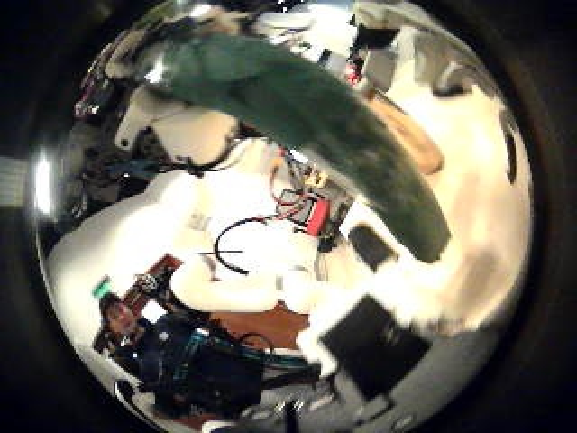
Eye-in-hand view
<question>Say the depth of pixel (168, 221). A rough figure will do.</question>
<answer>1.7 meters</answer>
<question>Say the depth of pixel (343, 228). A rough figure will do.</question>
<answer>0.6 meters</answer>
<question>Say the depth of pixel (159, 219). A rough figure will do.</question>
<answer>1.6 meters</answer>
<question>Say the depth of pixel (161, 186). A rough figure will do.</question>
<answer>1.8 meters</answer>
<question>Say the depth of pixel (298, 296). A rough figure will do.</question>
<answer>0.3 meters</answer>
